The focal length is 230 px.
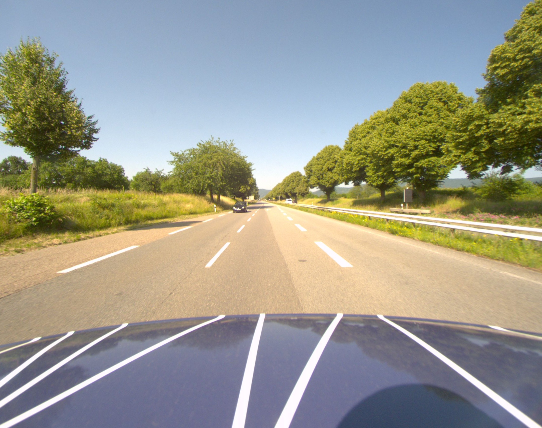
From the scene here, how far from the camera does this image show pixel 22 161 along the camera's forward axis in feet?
197

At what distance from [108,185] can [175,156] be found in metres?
46.3

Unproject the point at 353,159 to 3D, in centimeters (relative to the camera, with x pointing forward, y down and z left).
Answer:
(3754, -900, -1335)

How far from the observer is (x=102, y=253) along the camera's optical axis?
25.2 feet

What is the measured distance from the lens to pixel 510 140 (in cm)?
1503

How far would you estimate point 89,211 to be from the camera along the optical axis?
44.3 ft

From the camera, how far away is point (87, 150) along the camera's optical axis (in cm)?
1144

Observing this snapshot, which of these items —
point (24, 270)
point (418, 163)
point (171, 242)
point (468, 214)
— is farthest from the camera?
point (418, 163)

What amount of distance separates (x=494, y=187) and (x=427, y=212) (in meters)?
13.4

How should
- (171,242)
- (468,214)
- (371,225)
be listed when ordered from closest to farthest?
(171,242)
(371,225)
(468,214)

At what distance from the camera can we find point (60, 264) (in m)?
6.38

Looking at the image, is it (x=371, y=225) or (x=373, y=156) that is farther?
(x=373, y=156)

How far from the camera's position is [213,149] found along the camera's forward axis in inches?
1387

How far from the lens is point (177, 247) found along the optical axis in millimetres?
8350

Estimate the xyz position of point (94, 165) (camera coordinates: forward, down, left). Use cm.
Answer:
(6062, -1330, 4885)

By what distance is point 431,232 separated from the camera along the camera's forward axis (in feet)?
29.8

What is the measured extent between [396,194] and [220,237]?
49069 millimetres

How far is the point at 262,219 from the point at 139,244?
36.3 feet

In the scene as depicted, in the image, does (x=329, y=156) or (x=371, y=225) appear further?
(x=329, y=156)

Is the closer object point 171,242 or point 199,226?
point 171,242

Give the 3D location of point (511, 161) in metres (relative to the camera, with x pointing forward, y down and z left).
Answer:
(16.83, -3.81, -17.11)

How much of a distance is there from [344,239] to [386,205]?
33930mm

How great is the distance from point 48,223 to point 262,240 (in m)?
10.1
